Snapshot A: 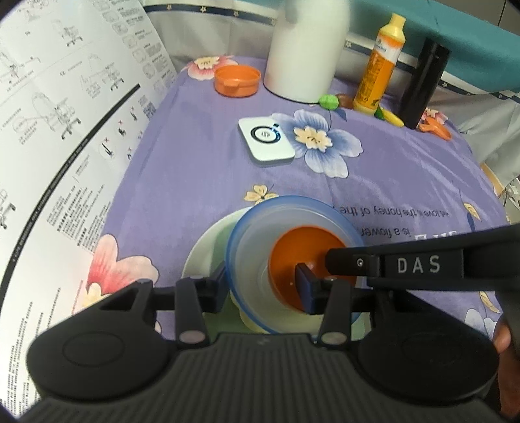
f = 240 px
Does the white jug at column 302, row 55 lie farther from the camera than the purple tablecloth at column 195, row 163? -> Yes.
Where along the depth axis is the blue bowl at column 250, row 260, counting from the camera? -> 15.1 centimetres.
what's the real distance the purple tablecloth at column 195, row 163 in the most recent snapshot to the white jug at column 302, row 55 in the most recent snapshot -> 27.4 centimetres.
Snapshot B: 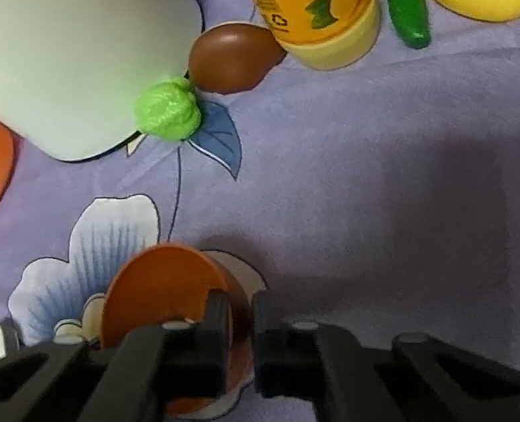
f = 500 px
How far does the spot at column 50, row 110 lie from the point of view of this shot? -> 24.5 centimetres.
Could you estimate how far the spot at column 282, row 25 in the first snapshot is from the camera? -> 33.9 centimetres.
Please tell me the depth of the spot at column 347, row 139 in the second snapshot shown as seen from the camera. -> 20.8 centimetres.
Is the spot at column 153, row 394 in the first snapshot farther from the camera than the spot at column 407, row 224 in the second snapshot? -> No.
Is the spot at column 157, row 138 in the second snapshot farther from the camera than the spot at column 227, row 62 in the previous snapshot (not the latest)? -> No.
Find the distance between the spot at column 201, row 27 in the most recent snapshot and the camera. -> 27.8 centimetres.
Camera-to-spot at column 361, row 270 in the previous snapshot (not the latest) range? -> 11.6 centimetres.
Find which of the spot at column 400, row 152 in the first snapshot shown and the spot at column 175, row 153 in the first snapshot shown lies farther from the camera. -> The spot at column 400, row 152 in the first snapshot shown.
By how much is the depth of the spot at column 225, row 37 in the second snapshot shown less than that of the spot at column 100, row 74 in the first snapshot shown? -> 4.2 centimetres.
